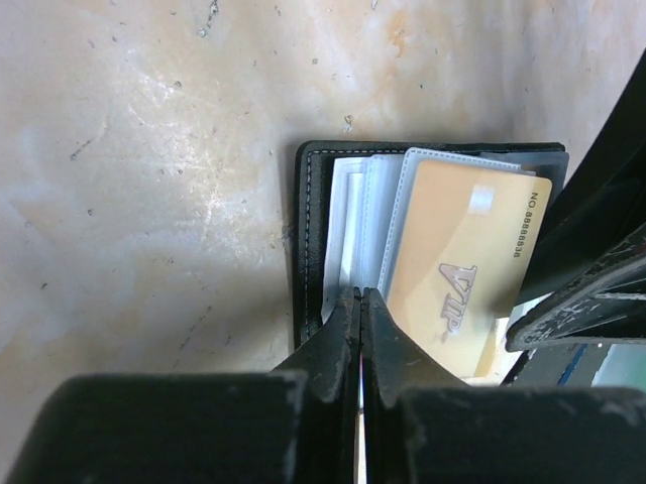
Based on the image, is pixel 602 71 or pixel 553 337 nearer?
pixel 553 337

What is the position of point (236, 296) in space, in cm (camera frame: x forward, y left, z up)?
(12.9, 2.5, -1.6)

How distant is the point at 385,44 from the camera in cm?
15.1

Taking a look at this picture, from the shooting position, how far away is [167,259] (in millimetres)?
115

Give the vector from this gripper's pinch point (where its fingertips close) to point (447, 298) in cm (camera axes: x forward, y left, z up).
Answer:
(0.5, -3.2, -0.1)

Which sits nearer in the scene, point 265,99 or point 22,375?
point 22,375

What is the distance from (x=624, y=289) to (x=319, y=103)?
12.6cm

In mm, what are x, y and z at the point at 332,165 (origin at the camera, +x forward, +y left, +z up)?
(134, -3, 23)

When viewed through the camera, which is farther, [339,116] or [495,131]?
[495,131]

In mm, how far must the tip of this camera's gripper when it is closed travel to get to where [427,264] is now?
25

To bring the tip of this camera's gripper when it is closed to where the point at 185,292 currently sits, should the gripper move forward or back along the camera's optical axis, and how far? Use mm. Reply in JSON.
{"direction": "back", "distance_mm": 29}

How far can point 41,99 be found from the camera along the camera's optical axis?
0.09m

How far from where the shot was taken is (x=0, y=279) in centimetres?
9.4

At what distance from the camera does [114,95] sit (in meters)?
0.10

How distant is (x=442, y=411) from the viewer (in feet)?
0.10

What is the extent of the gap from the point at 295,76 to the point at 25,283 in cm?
8.6

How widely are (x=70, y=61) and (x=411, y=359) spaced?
94 mm

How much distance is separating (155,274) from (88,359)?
0.02 metres

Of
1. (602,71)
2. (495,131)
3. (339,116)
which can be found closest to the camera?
(339,116)

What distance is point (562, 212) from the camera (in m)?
0.16

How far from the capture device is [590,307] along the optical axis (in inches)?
5.94

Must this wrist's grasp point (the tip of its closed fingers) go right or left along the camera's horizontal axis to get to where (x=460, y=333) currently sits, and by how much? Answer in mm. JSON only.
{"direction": "right", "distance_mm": 39}

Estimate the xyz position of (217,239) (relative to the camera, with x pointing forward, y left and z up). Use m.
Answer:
(0.123, 0.029, 0.001)

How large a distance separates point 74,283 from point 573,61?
0.937 feet

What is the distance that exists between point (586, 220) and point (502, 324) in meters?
0.05

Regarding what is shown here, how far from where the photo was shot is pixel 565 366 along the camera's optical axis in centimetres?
31.9

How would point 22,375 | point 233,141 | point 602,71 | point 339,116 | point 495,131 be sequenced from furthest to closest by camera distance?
1. point 602,71
2. point 495,131
3. point 339,116
4. point 233,141
5. point 22,375
